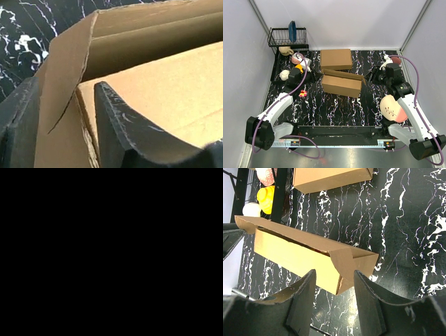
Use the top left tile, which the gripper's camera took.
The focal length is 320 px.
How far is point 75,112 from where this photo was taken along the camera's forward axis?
0.175 m

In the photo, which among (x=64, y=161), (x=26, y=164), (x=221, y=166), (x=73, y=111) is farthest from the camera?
(x=64, y=161)

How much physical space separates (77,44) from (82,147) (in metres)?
0.063

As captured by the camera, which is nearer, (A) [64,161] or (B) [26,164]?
(B) [26,164]

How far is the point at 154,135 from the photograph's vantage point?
8.8cm

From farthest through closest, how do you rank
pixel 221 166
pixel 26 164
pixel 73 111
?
pixel 73 111
pixel 26 164
pixel 221 166

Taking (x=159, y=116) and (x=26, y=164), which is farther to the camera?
(x=159, y=116)

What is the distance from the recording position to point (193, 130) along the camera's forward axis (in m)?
0.204

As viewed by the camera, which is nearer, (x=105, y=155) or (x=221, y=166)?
(x=221, y=166)

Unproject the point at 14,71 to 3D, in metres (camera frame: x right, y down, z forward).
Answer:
(-0.110, -0.014, 0.356)

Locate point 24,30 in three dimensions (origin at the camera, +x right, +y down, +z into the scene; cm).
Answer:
(-10.6, -6.5, 37.9)

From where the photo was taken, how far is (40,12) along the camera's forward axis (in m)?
0.397

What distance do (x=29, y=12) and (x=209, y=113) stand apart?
10.38 inches

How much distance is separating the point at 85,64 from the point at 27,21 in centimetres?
27.5

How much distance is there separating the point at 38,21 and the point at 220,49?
0.774 ft

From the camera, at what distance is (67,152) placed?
0.199 meters

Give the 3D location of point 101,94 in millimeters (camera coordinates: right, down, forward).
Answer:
(-4, 4, 128)

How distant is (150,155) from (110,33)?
0.127m

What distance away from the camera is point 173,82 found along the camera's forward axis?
0.205m

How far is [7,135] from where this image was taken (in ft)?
0.274

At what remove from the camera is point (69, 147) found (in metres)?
0.193

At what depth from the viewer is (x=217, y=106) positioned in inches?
8.59

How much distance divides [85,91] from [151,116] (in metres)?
0.043
